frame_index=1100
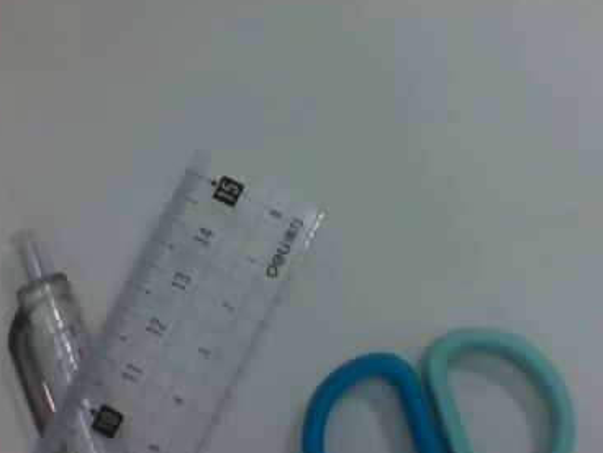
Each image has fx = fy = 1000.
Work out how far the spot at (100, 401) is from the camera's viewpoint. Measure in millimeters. Close to 185 mm.
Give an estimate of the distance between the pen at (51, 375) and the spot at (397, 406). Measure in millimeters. Roughly 66 mm.
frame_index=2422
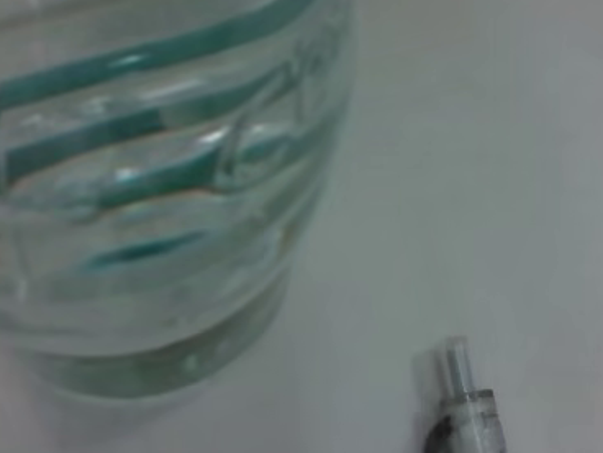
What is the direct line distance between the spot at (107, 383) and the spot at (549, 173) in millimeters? Around 99 mm.
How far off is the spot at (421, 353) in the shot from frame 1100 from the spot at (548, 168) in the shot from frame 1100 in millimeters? Roughly 46 mm.
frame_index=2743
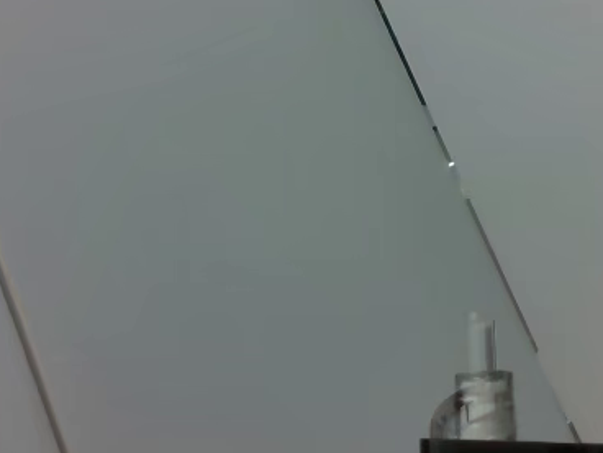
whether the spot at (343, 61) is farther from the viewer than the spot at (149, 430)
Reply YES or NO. YES
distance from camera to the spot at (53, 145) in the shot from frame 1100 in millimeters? Roughly 202 mm from the viewpoint.
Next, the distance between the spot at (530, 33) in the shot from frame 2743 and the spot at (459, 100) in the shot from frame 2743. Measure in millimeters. Around 68 mm, point to point.
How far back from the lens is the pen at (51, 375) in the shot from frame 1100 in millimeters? 187 mm or so.
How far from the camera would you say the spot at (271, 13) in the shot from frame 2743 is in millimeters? Roughly 645 mm from the viewpoint.
